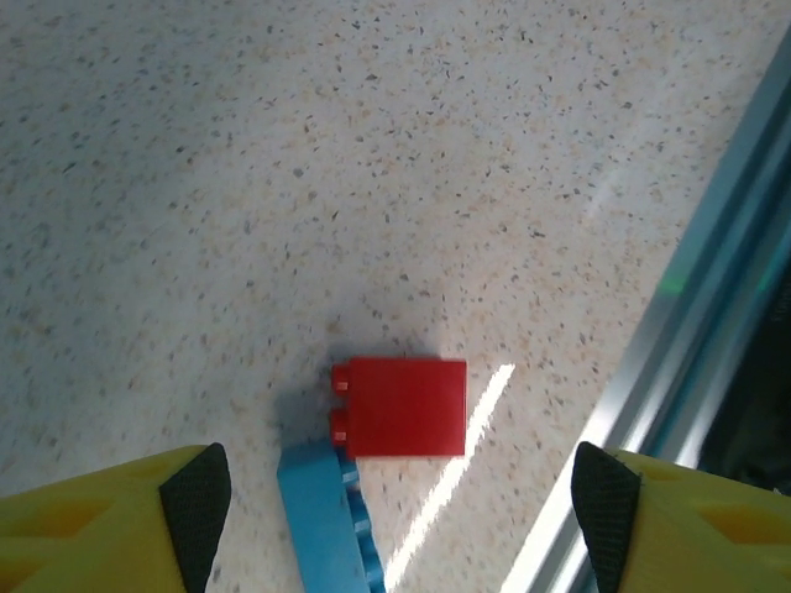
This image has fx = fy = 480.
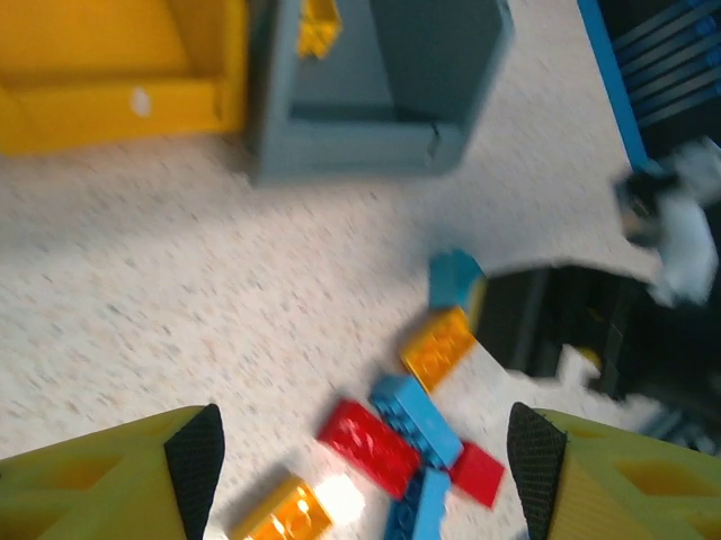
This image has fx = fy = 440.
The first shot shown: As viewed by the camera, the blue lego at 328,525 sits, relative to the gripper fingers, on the left.
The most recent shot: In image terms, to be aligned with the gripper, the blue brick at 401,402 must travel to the left.
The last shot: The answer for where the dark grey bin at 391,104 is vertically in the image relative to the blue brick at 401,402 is up.
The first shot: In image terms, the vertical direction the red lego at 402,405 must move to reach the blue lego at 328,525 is down.
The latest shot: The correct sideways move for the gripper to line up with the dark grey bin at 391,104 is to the right.
